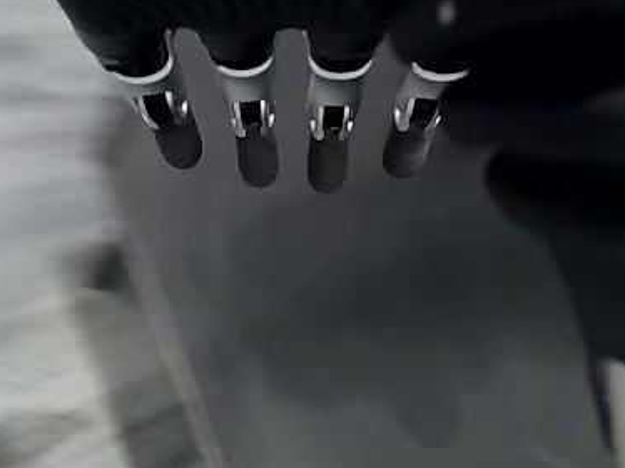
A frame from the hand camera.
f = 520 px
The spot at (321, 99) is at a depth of 15 centimeters.
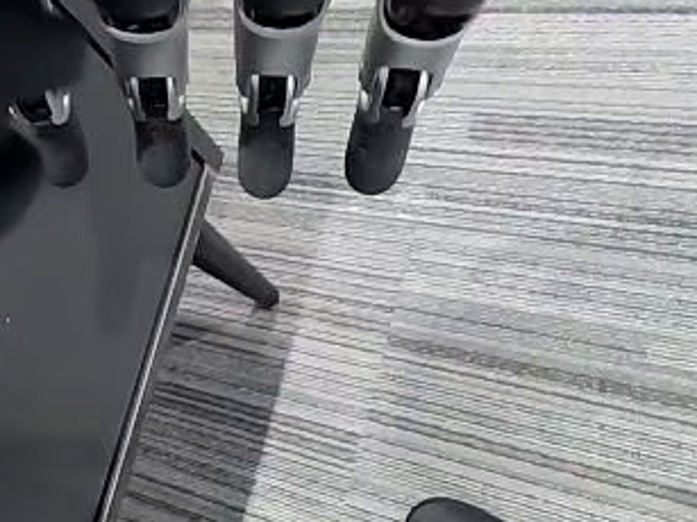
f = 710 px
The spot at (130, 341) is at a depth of 40 centimeters.
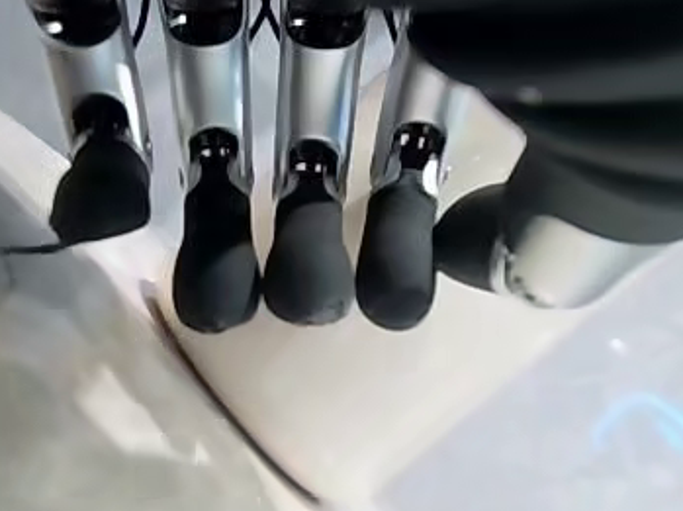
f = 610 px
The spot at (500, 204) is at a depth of 11 centimeters.
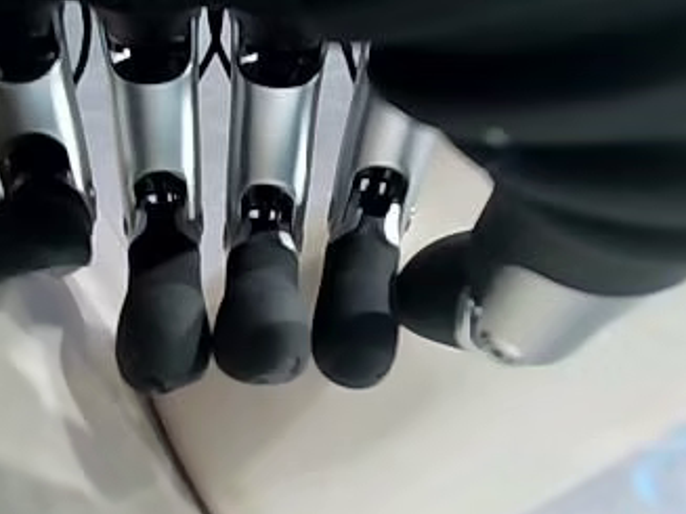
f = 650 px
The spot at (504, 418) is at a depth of 16 centimeters.
